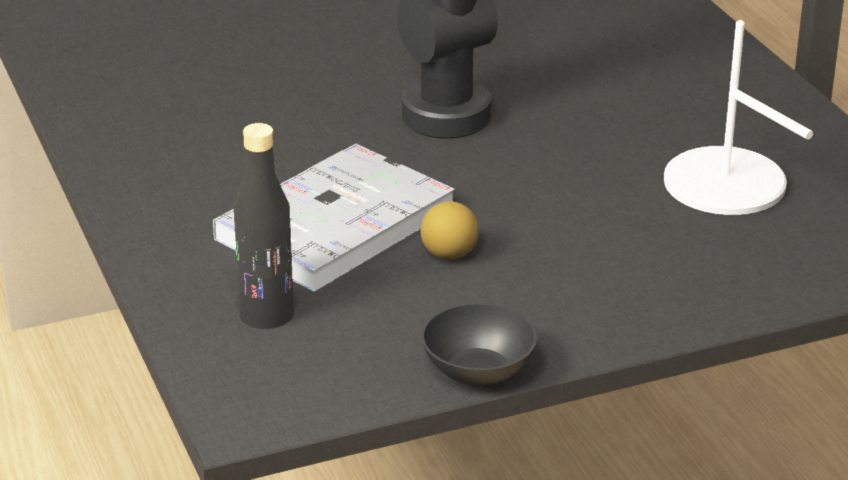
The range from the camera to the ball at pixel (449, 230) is 2.24 m.
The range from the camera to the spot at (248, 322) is 2.17 m.
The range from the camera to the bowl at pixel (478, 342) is 2.13 m.
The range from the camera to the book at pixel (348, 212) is 2.32 m.
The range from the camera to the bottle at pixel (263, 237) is 2.10 m.
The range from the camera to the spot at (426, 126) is 2.51 m.
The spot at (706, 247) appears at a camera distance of 2.31 m.
